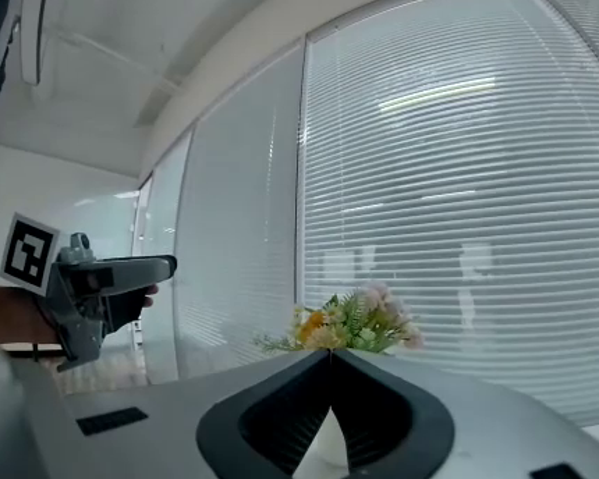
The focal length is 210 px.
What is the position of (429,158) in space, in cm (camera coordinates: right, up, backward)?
(32.0, 21.0, -44.4)

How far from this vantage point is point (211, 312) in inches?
38.85

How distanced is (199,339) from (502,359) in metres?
1.27

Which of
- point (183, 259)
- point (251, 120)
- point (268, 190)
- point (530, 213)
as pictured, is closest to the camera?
point (530, 213)

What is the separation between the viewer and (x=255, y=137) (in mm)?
911

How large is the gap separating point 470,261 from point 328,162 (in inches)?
19.56

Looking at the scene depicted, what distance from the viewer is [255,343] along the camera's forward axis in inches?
30.54

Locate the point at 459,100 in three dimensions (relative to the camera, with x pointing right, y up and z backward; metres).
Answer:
(0.403, 0.376, -0.395)

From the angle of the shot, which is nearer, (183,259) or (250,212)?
(250,212)

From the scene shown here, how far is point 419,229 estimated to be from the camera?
448 mm

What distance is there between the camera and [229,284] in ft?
2.97

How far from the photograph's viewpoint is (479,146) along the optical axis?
36.3 cm

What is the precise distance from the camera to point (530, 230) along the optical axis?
284mm

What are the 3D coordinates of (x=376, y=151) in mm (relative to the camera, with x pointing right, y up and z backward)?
(212, 254, -542)

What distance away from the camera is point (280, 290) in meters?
0.72

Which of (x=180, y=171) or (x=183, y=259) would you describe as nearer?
(x=183, y=259)

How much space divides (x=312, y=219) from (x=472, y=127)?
0.52 m

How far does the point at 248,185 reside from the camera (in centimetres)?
89.0

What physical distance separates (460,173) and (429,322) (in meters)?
0.37

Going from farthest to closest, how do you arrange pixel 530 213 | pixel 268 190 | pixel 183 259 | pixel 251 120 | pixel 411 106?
1. pixel 183 259
2. pixel 251 120
3. pixel 268 190
4. pixel 411 106
5. pixel 530 213

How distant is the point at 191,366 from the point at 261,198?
1083mm

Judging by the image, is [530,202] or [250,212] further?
[250,212]

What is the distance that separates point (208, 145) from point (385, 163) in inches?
43.56
